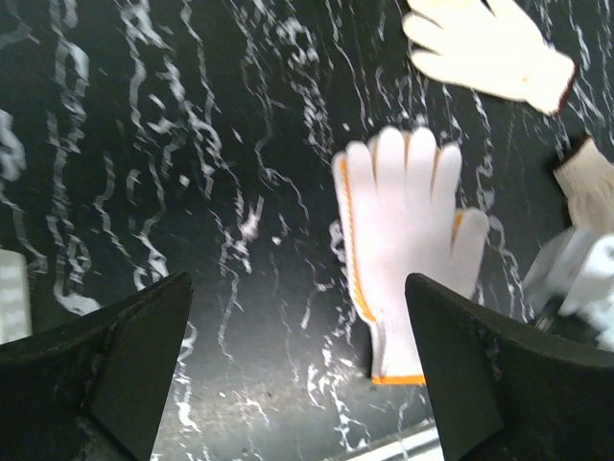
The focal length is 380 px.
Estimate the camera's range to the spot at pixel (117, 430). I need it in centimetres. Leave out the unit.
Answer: 9.1
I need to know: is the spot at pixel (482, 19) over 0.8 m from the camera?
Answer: No
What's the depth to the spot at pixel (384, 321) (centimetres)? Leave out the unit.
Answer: 33.1
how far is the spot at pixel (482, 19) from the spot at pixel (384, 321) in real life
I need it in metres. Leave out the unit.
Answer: 0.338
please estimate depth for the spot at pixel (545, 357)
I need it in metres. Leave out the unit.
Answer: 0.067
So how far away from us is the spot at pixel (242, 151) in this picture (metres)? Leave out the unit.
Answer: 0.322
